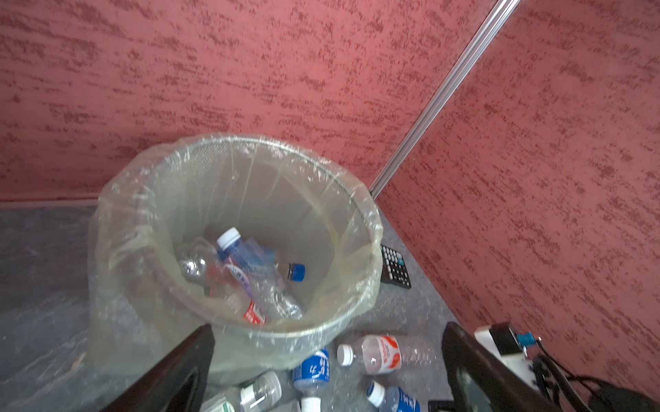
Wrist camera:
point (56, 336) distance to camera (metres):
0.32
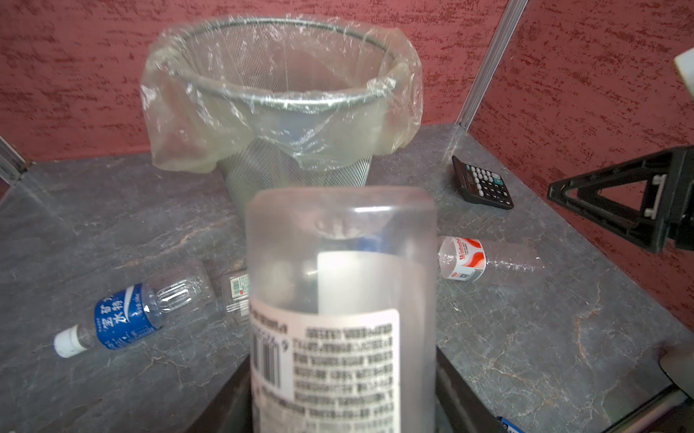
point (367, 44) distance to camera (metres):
0.35
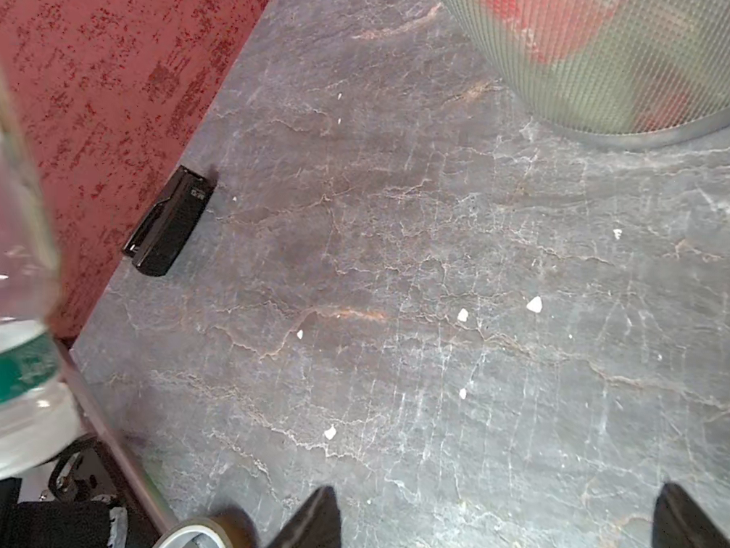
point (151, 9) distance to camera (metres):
0.64
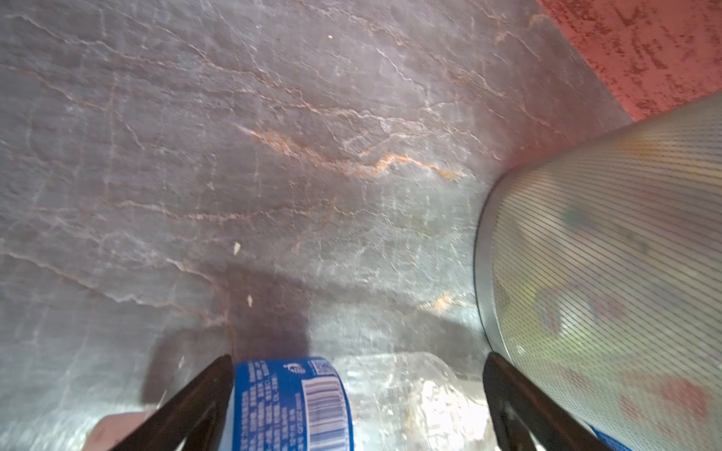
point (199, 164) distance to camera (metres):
0.14
